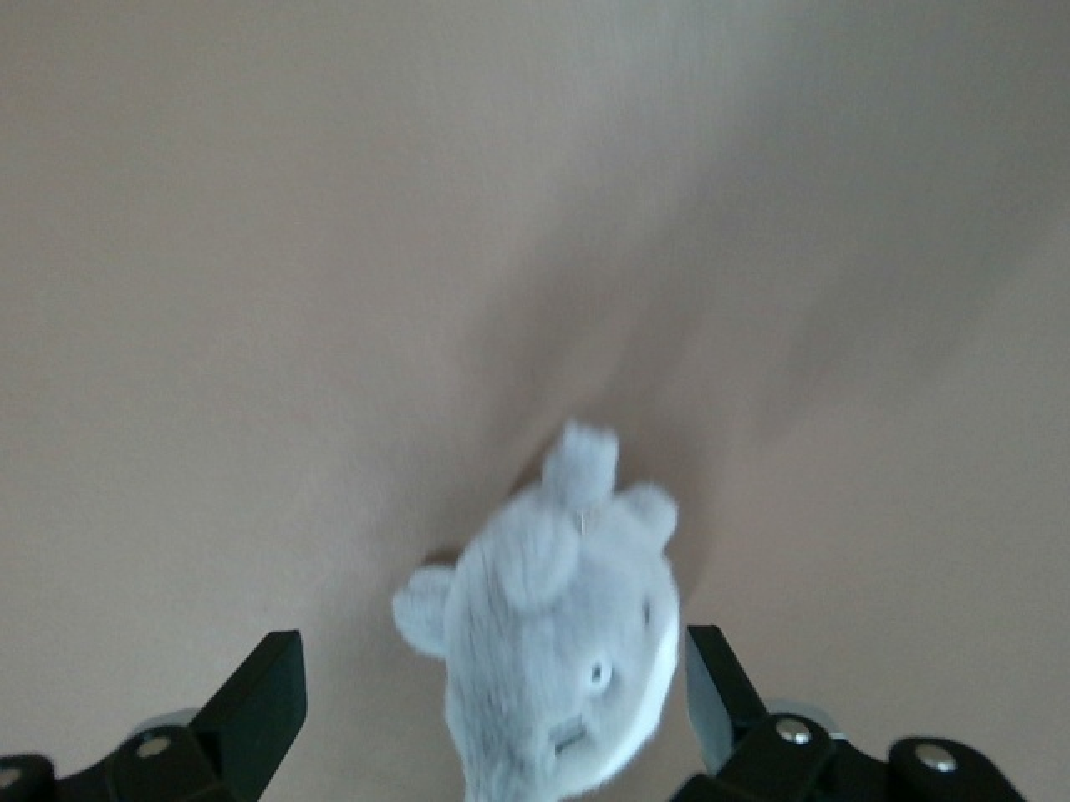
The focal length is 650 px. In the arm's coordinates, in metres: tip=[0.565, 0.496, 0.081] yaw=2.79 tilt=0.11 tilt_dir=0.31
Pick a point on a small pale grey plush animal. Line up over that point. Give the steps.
Small pale grey plush animal: pixel (560, 654)
Where the gripper would land: (503, 609)
Error right in the image ≈ 0.016 m
Error up in the image ≈ -0.010 m
Image right, in the arm's axes = (cos(yaw), sin(yaw)) = (cos(2.79), sin(2.79)) = (-0.939, 0.344)
Image up, in the arm's axes = (-sin(yaw), cos(yaw)) = (-0.344, -0.939)
Move = error right × image right + error up × image up = 0.016 × (-0.939, 0.344) + (-0.010) × (-0.344, -0.939) = (-0.012, 0.015) m
New position = tip + move = (0.565, 0.496) + (-0.012, 0.015) = (0.553, 0.511) m
Distance to move = √((-0.012)² + 0.015²) = 0.019 m
Lined up to begin with (within 0.02 m)? 0.019 < 0.02, so yes
